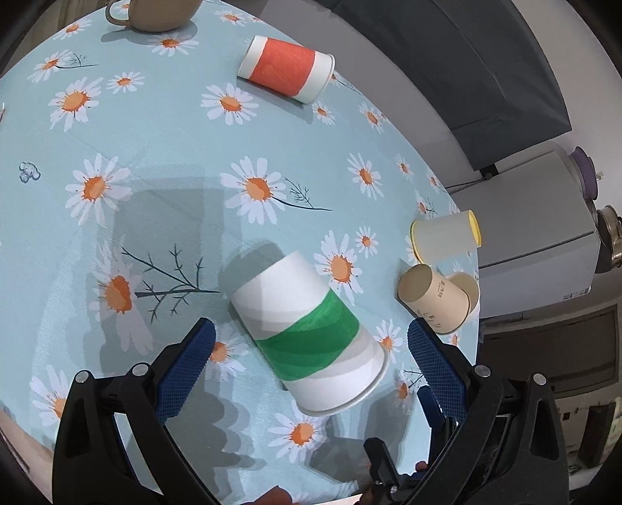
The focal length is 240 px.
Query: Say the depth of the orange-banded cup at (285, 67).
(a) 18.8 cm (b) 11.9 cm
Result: a
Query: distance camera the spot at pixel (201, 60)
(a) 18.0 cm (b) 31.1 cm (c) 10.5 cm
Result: a
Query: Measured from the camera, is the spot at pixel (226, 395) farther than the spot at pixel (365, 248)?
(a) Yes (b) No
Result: b
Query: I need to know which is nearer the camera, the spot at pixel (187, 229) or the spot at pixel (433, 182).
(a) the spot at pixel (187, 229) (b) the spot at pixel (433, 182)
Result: a
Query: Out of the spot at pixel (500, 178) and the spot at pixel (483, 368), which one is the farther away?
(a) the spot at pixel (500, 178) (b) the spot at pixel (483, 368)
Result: a
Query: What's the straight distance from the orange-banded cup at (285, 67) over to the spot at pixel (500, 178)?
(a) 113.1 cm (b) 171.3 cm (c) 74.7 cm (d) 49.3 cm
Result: a
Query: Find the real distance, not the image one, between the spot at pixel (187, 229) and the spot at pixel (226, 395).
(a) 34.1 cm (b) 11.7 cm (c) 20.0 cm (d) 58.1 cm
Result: b
